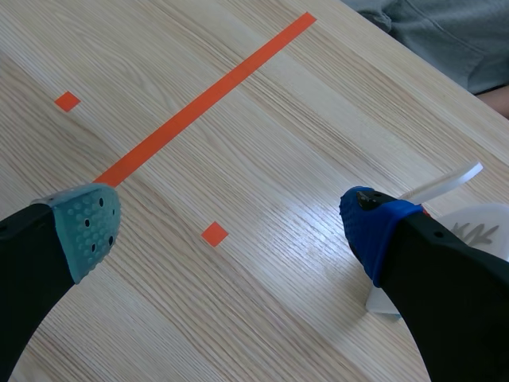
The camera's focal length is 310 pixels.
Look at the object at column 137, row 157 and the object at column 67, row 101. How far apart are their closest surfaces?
8 cm.

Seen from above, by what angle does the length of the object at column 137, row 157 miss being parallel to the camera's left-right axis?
50°.

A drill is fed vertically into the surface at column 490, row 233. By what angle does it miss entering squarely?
78°.

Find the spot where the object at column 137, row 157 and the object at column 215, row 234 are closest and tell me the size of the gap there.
10 cm.

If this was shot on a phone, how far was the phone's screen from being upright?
67°.

